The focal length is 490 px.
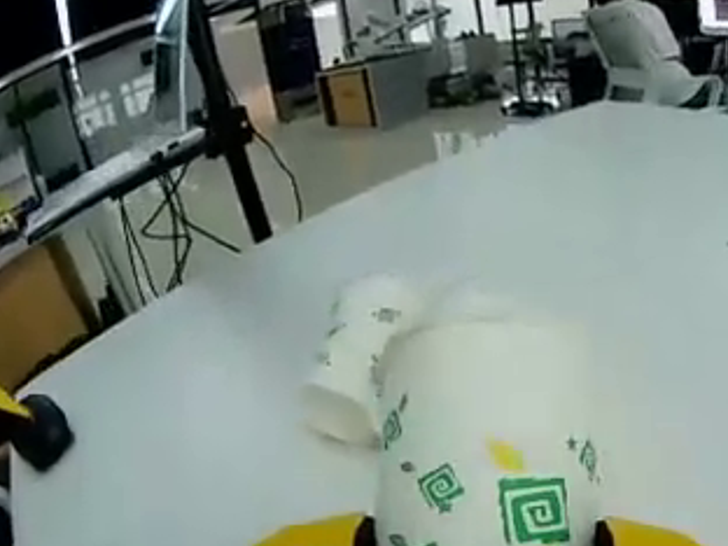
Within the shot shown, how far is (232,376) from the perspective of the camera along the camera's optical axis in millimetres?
375

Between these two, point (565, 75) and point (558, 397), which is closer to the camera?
point (558, 397)

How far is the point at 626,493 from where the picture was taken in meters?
0.192

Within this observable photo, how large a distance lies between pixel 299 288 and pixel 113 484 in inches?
10.11

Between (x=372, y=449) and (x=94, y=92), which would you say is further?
(x=94, y=92)

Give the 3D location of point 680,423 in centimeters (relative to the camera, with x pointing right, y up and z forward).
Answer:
(16.5, -8.2, 21.4)

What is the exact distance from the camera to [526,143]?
755mm

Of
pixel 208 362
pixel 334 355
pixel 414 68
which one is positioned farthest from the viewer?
pixel 414 68

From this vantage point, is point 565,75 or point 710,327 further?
point 565,75

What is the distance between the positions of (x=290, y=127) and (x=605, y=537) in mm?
6314

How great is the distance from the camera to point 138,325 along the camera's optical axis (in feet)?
1.686

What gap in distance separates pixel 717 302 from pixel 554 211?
230 millimetres

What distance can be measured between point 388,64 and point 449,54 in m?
0.735

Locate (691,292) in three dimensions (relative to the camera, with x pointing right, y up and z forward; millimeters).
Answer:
(242, -14, 307)

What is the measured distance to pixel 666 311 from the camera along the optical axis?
0.975 feet

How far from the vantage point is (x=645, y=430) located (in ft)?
0.721

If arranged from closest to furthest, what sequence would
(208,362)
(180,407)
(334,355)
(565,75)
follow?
(334,355), (180,407), (208,362), (565,75)

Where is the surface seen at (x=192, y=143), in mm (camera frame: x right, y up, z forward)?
(-229, 164, 597)

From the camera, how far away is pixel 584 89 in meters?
3.607

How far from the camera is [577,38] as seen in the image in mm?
3919

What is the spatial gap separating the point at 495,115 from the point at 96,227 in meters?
3.707

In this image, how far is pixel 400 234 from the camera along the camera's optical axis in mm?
531

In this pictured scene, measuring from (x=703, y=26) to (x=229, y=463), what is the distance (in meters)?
2.921
